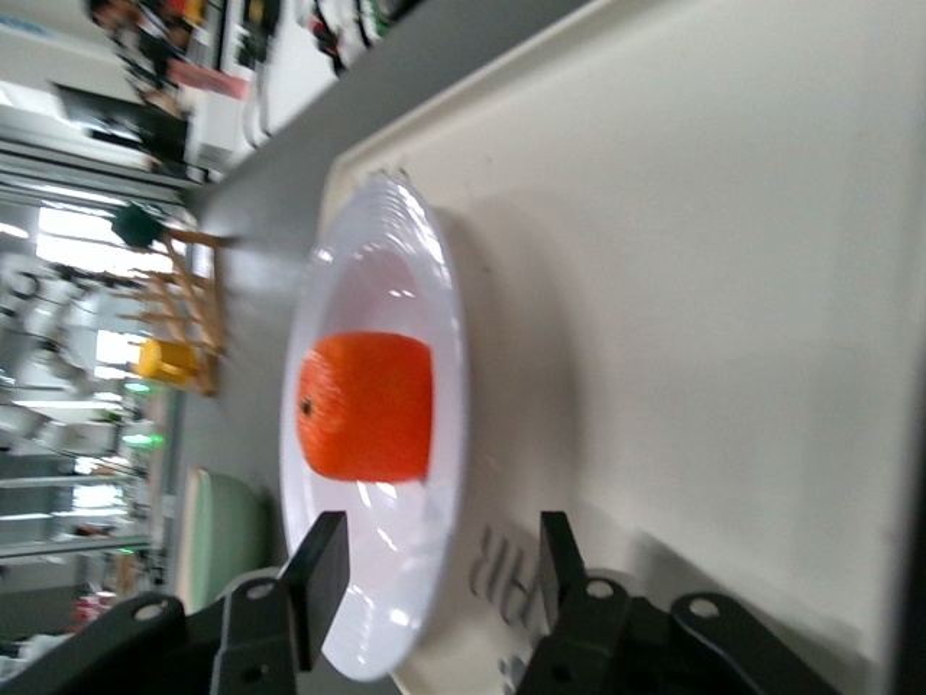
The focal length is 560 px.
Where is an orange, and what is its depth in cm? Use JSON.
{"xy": [369, 407], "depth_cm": 21.5}
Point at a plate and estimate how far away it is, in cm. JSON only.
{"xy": [384, 277], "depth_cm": 28.3}
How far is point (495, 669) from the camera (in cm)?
19.9
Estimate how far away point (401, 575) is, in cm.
22.6
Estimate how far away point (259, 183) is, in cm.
73.1
